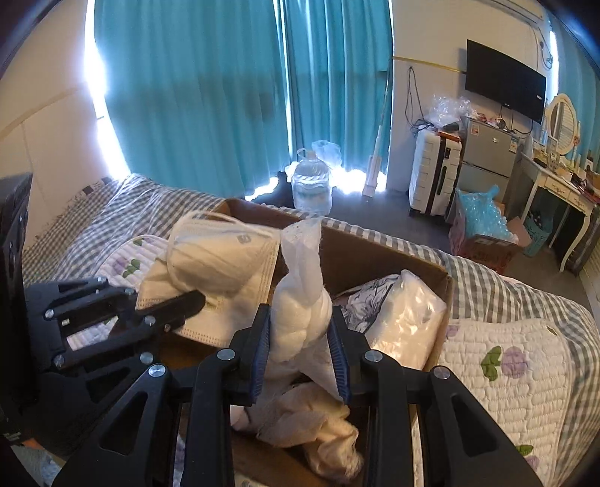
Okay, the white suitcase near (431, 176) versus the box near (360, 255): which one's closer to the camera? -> The box
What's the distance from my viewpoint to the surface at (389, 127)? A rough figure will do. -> 160 centimetres
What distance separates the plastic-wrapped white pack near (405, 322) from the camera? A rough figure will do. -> 12 centimetres
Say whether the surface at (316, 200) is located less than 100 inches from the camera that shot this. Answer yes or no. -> Yes
